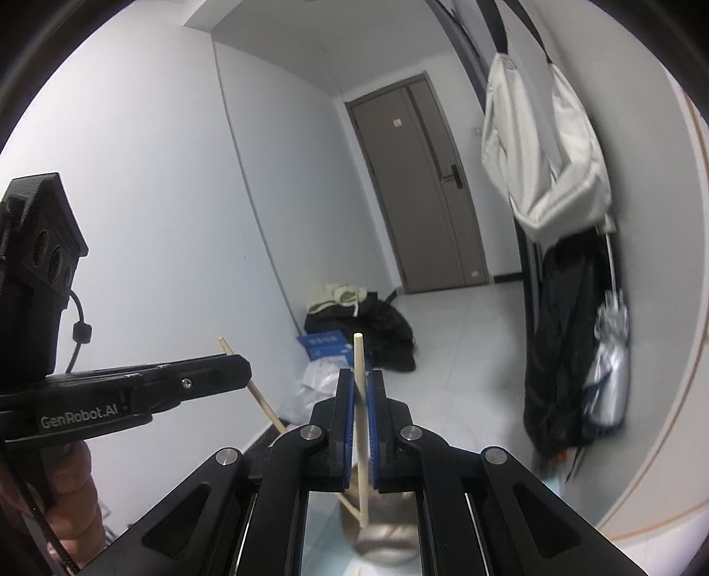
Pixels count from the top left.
Input: How far into the scene is the spot at <219, 190>, counting from the camera?
Output: 109.1 cm.
Input: How far into the scene is the spot at <484, 234>, counting from the camera?
Output: 215.5 cm.
Input: How far into the scene is the spot at <264, 432>, counting from the camera?
Output: 115.9 cm.
